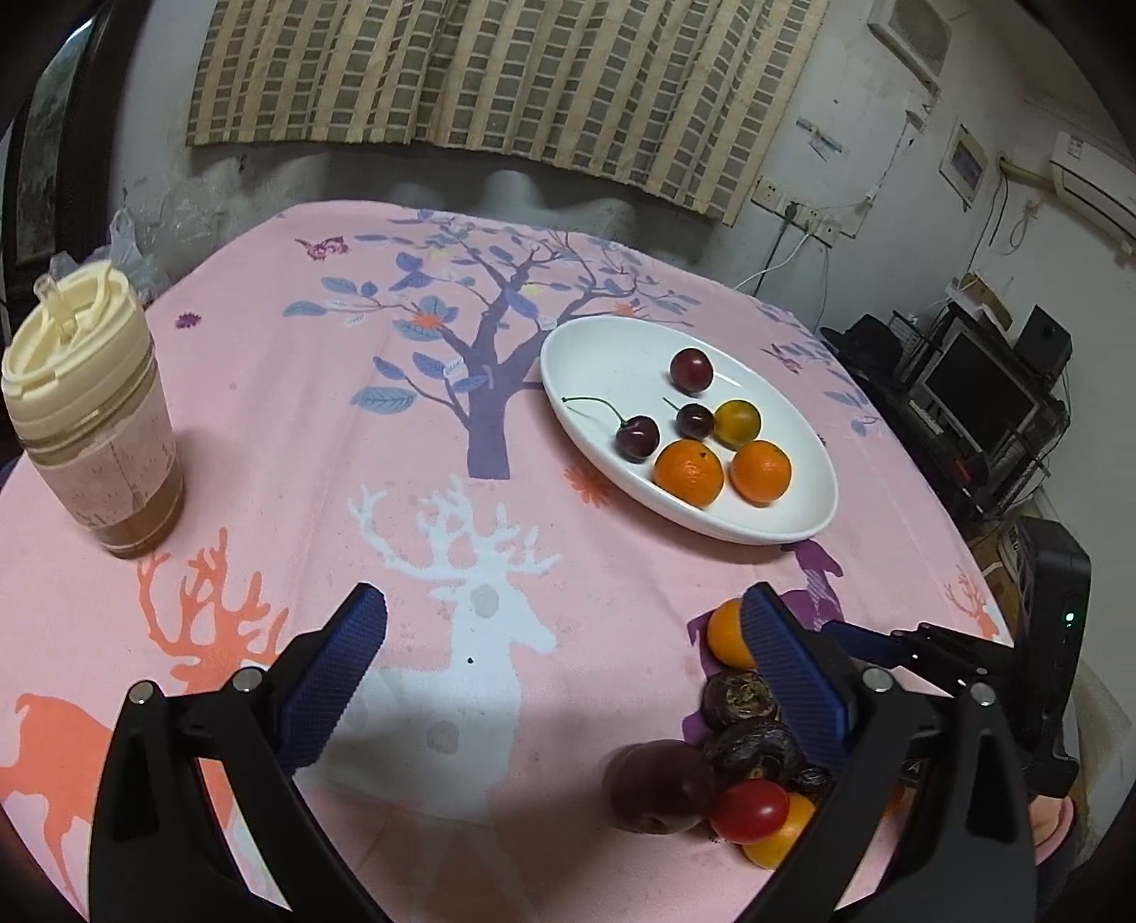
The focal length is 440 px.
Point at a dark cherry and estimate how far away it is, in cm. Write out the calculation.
Pixel: (692, 373)
Endpoints: (680, 350), (701, 391)
Size in the image = sqrt((701 - 680)^2 + (391 - 350)^2) = 46 px
Actual size: about 4.0 cm
Depth = focal length * actual size / size in the image = 440 * 4.0 / 46 = 38.3 cm
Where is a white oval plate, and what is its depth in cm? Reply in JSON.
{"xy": [617, 360], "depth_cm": 37.7}
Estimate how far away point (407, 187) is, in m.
0.857
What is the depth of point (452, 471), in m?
0.241
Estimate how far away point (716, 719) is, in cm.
16.9
